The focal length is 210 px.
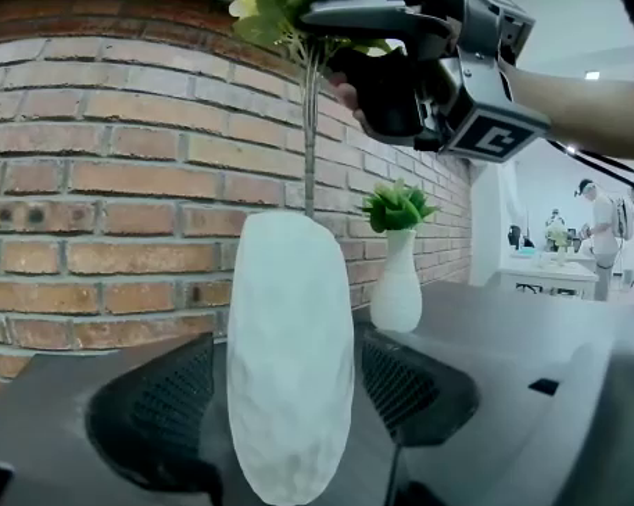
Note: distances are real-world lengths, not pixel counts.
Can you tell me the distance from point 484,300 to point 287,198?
26.79 inches

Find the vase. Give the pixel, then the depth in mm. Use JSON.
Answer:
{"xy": [289, 356], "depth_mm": 89}

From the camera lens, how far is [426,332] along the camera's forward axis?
41.0 cm

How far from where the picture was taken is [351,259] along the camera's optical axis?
526 millimetres

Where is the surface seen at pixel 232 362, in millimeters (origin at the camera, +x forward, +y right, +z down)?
(91, -40, 54)

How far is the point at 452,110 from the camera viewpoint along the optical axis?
106mm

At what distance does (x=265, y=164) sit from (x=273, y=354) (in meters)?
0.354

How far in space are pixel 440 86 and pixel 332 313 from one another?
0.509ft

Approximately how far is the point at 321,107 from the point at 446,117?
413mm

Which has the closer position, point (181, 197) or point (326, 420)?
point (326, 420)

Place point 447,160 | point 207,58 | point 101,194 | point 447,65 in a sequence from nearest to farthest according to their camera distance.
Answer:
point 447,65
point 101,194
point 207,58
point 447,160

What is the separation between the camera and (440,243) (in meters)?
0.897

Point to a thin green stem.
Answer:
(308, 149)

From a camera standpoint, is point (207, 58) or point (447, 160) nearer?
point (207, 58)

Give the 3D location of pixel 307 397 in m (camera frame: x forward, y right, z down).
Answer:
(0.094, -0.004, 0.072)

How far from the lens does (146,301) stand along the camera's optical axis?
258 millimetres

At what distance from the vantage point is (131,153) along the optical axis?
8.68 inches

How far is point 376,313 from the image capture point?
15.95 inches

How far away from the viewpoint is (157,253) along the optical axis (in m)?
0.264
